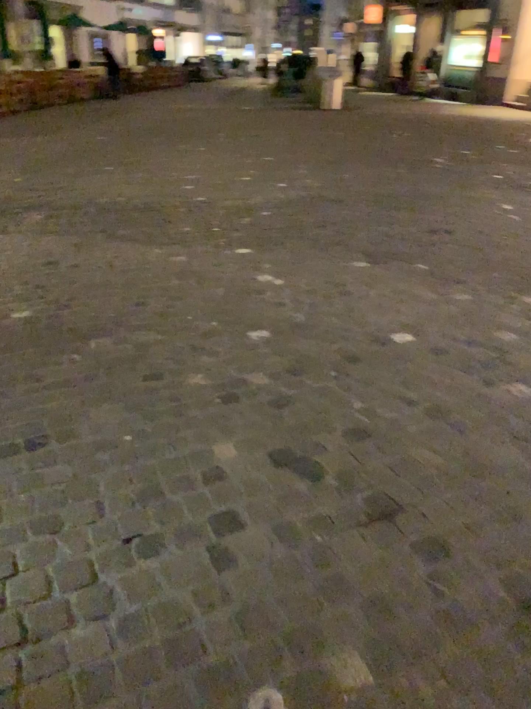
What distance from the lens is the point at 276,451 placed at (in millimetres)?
2039

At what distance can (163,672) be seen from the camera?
1.30 metres

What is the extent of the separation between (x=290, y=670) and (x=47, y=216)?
4.38m

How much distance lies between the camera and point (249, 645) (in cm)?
137

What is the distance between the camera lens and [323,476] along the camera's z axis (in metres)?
1.92

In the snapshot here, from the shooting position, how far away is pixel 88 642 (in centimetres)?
137

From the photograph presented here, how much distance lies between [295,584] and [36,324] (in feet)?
6.78

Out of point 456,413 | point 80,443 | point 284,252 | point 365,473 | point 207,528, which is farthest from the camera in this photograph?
point 284,252

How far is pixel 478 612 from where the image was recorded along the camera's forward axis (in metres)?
1.46

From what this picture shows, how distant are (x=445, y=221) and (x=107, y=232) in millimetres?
2632

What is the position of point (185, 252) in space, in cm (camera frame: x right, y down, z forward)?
(-54, -65, 403)

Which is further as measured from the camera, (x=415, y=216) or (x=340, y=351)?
(x=415, y=216)

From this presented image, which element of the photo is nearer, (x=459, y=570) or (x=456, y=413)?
(x=459, y=570)

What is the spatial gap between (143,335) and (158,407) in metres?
0.68

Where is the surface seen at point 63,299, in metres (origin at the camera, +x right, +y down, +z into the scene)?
(-1.13, -0.27, 3.30)

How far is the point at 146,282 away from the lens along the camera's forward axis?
3.52 m

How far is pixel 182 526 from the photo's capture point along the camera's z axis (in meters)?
1.71

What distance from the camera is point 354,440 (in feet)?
6.90

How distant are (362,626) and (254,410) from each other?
39.3 inches

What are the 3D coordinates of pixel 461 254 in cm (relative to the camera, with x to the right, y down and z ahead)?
(134, -62, 397)

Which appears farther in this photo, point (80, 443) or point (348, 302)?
point (348, 302)

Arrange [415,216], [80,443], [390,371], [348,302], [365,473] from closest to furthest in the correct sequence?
[365,473]
[80,443]
[390,371]
[348,302]
[415,216]

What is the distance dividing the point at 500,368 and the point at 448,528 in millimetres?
1101
